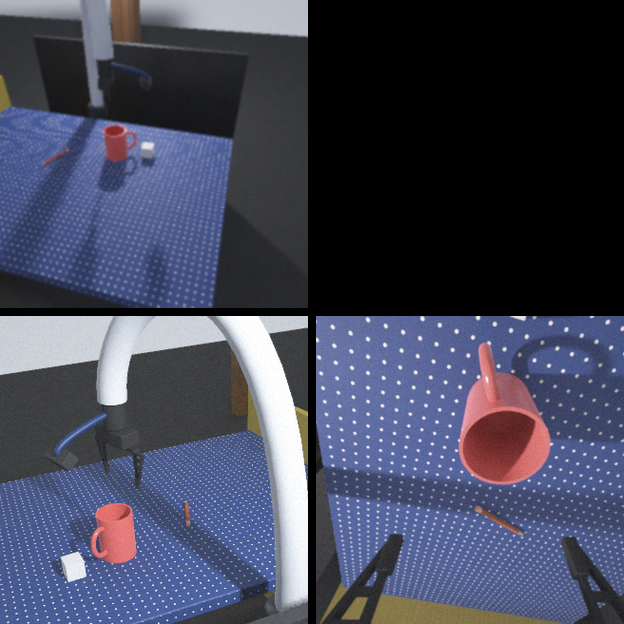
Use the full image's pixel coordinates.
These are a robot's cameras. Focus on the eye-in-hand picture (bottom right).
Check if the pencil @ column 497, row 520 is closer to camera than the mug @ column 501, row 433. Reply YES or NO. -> NO
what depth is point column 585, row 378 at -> 23.2 centimeters
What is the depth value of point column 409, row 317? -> 20.9 centimeters
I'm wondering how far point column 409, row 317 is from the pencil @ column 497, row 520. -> 30.8 centimeters
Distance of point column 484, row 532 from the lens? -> 41.0 centimeters
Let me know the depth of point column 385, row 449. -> 30.6 centimeters
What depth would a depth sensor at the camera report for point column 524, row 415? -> 25.8 centimeters
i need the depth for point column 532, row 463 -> 19.6 centimeters
